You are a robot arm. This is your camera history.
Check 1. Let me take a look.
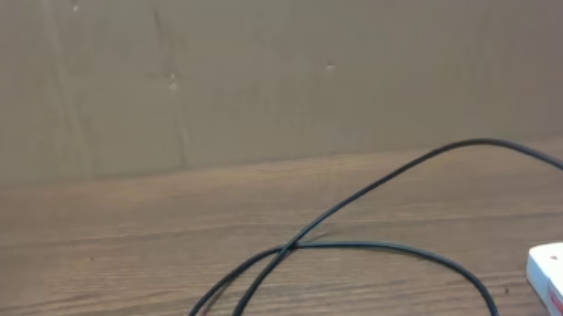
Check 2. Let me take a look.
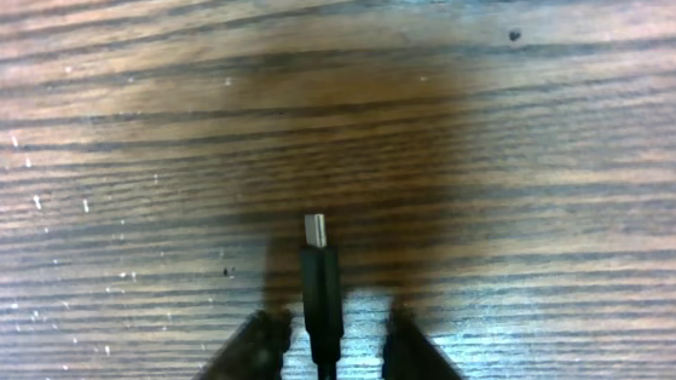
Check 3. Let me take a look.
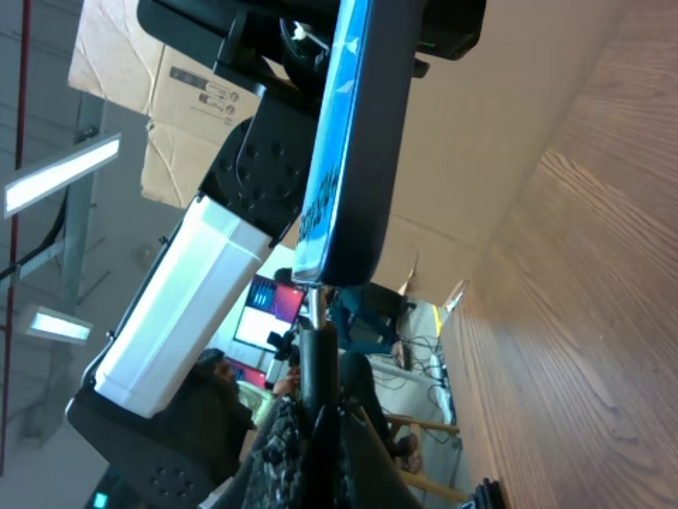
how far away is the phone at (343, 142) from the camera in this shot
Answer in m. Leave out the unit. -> 0.070
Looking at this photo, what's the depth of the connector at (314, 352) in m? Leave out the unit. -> 0.092
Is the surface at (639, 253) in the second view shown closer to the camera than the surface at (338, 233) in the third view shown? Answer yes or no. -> No.
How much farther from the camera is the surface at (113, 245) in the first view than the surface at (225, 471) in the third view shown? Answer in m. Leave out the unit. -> 0.149
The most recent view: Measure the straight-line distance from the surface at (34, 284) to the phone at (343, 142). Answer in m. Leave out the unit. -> 4.655
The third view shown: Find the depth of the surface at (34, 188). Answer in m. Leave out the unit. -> 2.716
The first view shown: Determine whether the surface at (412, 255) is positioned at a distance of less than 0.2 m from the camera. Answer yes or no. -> No.
